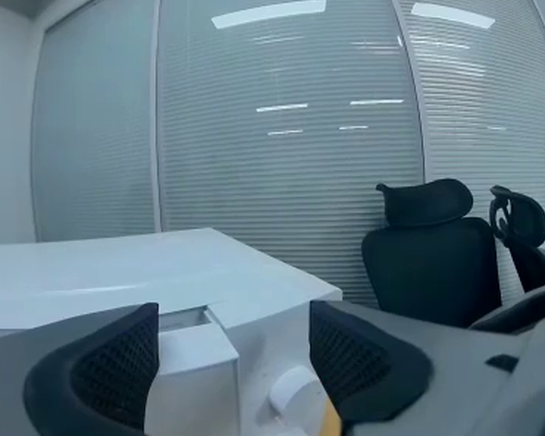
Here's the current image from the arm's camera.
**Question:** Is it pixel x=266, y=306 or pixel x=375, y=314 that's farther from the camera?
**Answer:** pixel x=266, y=306

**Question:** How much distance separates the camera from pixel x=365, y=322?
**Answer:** about 7.0 cm

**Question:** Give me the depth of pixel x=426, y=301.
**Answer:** about 53.7 cm

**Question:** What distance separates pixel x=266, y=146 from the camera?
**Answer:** about 79.6 cm

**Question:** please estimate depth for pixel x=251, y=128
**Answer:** about 79.0 cm

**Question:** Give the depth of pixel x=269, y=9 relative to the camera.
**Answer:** about 69.8 cm

